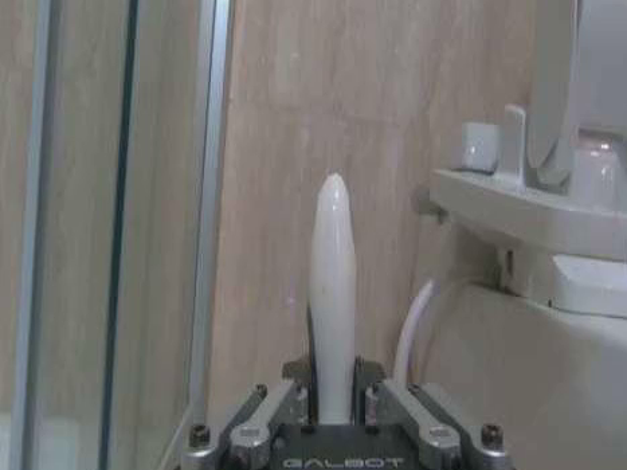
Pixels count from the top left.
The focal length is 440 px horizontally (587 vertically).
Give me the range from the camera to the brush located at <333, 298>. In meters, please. approximately 0.188 m
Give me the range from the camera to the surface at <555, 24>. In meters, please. approximately 0.477 m
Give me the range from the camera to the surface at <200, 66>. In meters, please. approximately 0.732 m
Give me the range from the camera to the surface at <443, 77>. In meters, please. approximately 0.810 m
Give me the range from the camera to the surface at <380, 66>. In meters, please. approximately 0.801 m
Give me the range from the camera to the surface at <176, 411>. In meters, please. approximately 0.699 m
